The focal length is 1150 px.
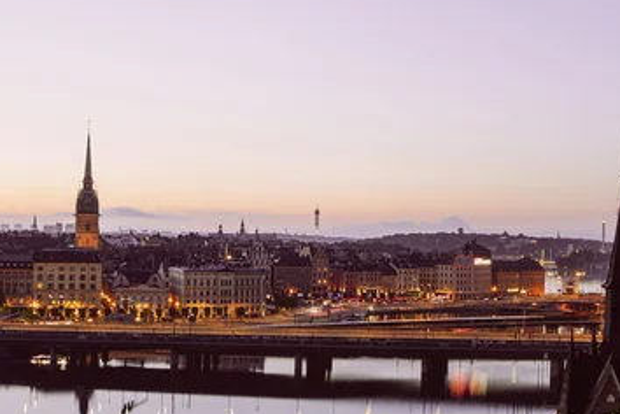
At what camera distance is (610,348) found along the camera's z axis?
39693mm

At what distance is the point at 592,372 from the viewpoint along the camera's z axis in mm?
39848

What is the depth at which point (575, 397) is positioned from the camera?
39.5m

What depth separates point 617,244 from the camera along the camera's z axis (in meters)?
40.7

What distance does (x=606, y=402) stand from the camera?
3856 cm
